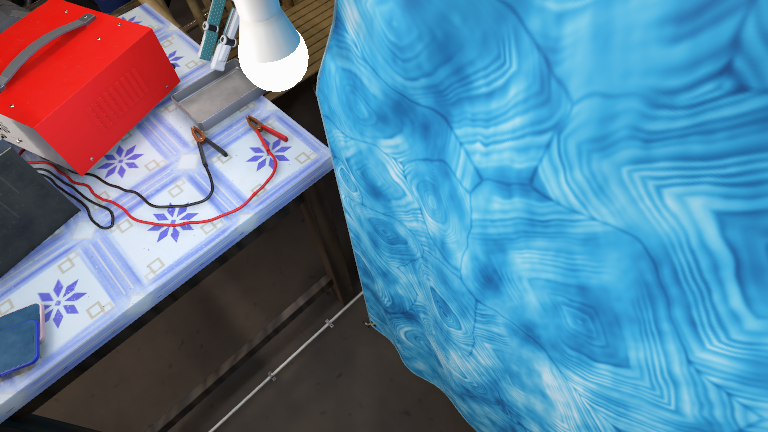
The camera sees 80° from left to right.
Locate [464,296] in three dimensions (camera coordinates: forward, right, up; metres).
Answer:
(0.638, 0.112, -0.112)

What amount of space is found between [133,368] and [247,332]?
35.7 centimetres

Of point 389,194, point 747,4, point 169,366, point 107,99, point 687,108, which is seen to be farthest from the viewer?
point 169,366

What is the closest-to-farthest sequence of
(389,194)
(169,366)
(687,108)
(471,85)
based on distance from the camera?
(687,108), (471,85), (389,194), (169,366)

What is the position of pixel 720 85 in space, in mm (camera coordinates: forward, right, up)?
(234, 172, 67)

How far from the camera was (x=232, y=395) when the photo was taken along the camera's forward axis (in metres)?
1.358

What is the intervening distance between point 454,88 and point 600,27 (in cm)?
16.5

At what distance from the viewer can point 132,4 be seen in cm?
147.9

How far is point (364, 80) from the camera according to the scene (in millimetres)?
492

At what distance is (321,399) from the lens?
133.8 centimetres

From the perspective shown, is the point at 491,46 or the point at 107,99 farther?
the point at 107,99

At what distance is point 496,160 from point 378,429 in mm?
1089

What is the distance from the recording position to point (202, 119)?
965 millimetres

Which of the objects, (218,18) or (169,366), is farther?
(169,366)

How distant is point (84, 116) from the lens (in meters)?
0.848

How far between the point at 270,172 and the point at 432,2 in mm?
597

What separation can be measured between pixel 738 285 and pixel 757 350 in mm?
55

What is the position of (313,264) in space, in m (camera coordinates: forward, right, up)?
(1.579, -0.243, -0.167)

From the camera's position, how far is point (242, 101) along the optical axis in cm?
96.8

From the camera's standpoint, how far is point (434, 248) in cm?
64.8

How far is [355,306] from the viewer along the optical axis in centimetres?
148.7

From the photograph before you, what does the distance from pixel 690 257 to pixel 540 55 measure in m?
0.183

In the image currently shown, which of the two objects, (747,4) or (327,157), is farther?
(327,157)
